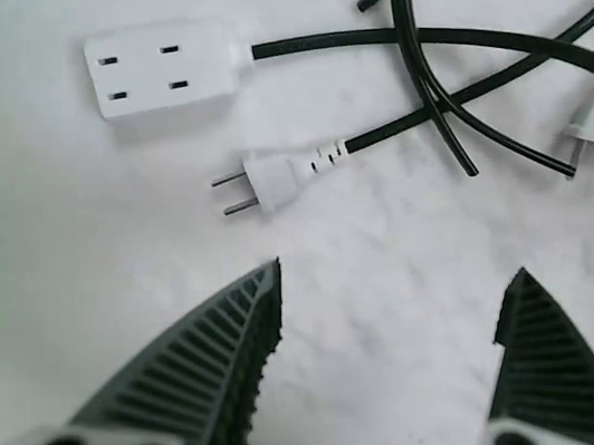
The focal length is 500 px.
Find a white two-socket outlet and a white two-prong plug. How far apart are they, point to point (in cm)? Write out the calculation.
White two-socket outlet: pixel (171, 64), depth ≈ 17.4 cm
White two-prong plug: pixel (278, 175), depth ≈ 19.3 cm
Gap across the image ≈ 5.2 cm
Depth gap = 19.3 − 17.4 = 1.9 cm
Distance = √(gap across the image² + depth gap²) = √(5.2² + 1.9²) = 5.5 cm
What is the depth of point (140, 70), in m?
0.174
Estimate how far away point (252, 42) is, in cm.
18.6
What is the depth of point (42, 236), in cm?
22.0
